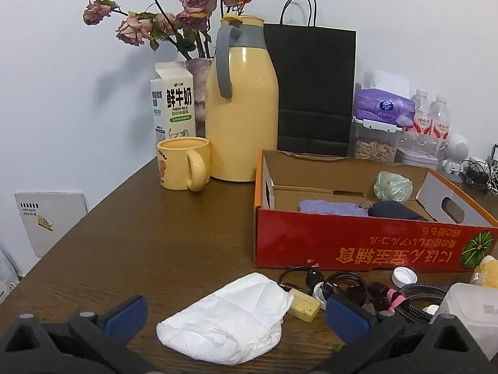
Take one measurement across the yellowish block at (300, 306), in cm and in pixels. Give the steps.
True size ≈ 2.2 cm
Edges: (296, 317), (307, 294)
Size in pixels = sqrt((307 - 296)^2 + (317 - 294)^2) = 25 px
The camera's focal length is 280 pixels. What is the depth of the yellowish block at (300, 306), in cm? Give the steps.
Distance from the camera = focal length * true size / size in pixels = 280 * 2.2 / 25 = 24.6 cm
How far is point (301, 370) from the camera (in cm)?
19.0
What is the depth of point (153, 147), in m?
0.765
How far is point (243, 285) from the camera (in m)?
0.255
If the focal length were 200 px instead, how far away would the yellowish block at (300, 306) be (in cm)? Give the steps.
Distance from the camera = focal length * true size / size in pixels = 200 * 2.2 / 25 = 17.6 cm
